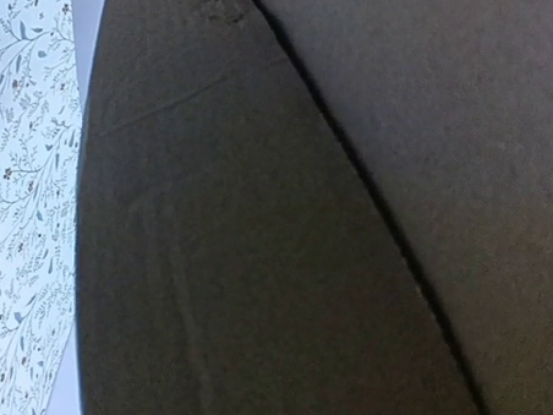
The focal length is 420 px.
Question: Is it the spot at (127,246) or the spot at (15,159) that's closer to the camera?
Answer: The spot at (127,246) is closer.

Question: Is it the spot at (157,1) or the spot at (49,382) that's closer to the camera?
Answer: The spot at (157,1) is closer.

Question: Is it the spot at (138,236) or the spot at (16,119) that's closer to the camera?
Answer: The spot at (138,236) is closer.

Question: Can you measure the spot at (127,246) to the spot at (15,159)?
Answer: Around 534 mm, point to point.

